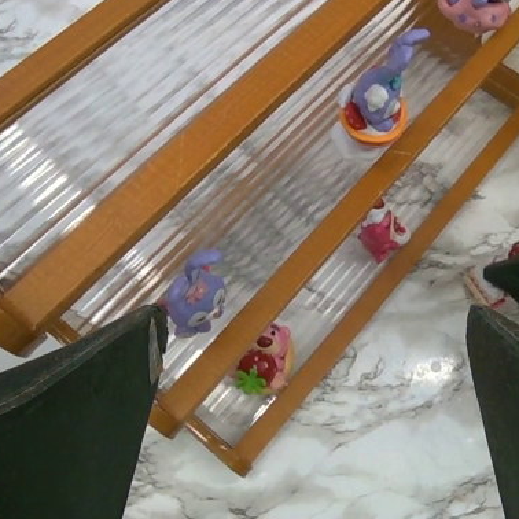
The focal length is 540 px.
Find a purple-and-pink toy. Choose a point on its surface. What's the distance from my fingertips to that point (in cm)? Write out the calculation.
Where the fingertips would meet: at (314, 319), depth ≈ 14.9 cm
Purple-and-pink toy: at (194, 300), depth ≈ 30.2 cm
Forward = object depth − fingertip depth = 30.2 − 14.9 = 15.3 cm
Right of the fingertips ≈ -7.4 cm
Down from the fingertips ≈ 0.9 cm
Total distance = √(forward² + right² + down²) = √(15.3² + (-7.4)² + 0.9²) = 17.0 cm
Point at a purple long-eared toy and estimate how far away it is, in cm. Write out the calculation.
Position in the image: (375, 94)
Opposite edges: (367, 124), (402, 33)
Apparent span = √((402 − 367)² + (124 − 33)²) = 97 px
Physical span ≈ 6.1 cm
Depth = focal length × physical span ÷ apparent span = 540 × 6.1 ÷ 97 = 34.0 cm
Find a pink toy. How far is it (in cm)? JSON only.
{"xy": [383, 234], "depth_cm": 48.1}
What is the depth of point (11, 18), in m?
0.618
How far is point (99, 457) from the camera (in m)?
0.110
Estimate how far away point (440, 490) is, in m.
0.466
